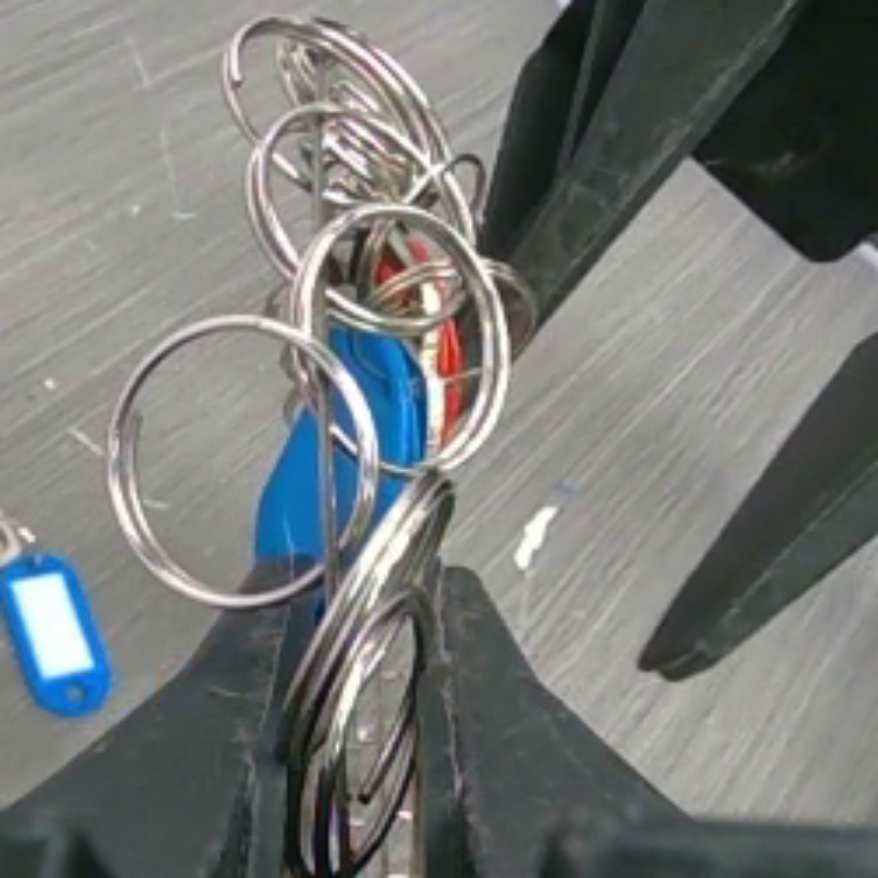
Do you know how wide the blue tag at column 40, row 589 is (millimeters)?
Maybe 22 millimeters.
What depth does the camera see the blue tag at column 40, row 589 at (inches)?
The camera is 14.9 inches from the blue tag at column 40, row 589.
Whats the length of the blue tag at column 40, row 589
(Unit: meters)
Somewhere around 0.047 meters.
